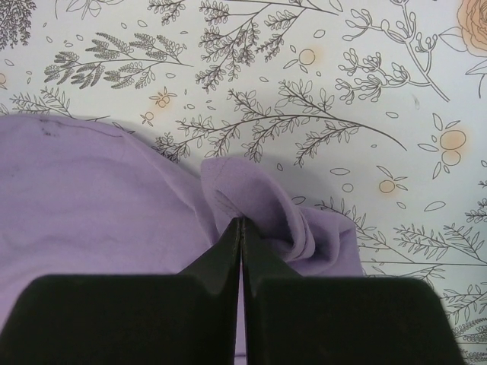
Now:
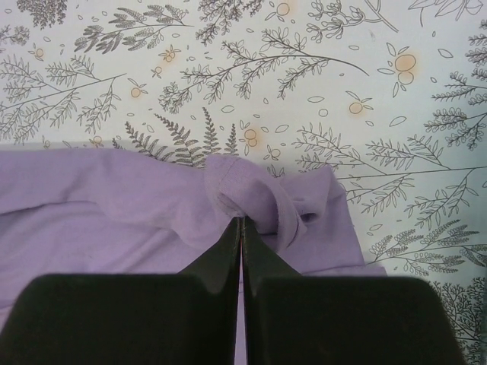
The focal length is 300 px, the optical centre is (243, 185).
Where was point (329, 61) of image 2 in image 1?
[359, 128]
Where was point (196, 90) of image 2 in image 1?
[196, 145]
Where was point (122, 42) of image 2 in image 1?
[103, 76]
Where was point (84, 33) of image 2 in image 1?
[56, 60]
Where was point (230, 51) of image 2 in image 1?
[238, 102]
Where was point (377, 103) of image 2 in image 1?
[412, 183]
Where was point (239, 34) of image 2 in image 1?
[250, 83]
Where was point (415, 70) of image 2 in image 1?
[463, 150]
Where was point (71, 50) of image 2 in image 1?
[40, 80]
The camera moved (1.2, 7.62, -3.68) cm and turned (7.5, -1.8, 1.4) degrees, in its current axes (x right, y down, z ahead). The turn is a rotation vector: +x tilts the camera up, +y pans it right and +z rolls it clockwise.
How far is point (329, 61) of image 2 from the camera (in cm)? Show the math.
Match in image 1: (359, 128)
Lens distortion: small
Without the rotation = (359, 128) rotated by (-7.5, 1.8, -1.4) degrees = (367, 165)
Parallax in y = 165 − 61 = 104 px
Pixels from centre = 165 − 185 = -20 px
Depth = (focal length × move down − pixels from centre × move ahead) ÷ parallax = (300 × 7.62 − (-20) × (-3.68)) ÷ 104 = (2286 − 73.6) ÷ 104 = 2212.4 ÷ 104 = 21.3 cm
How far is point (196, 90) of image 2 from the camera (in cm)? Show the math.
Match in image 1: (196, 145)
Lens distortion: small
Without the rotation = (196, 145) rotated by (-7.5, 1.8, -1.4) degrees = (206, 186)
Parallax in y = 186 − 90 = 96 px
Pixels from centre = 186 − 185 = 1 px
Depth = (focal length × move down − pixels from centre × move ahead) ÷ parallax = (300 × 7.62 − 1 × (-3.68)) ÷ 96 = (2286 − (-3.68)) ÷ 96 = 2289.68 ÷ 96 = 23.9 cm
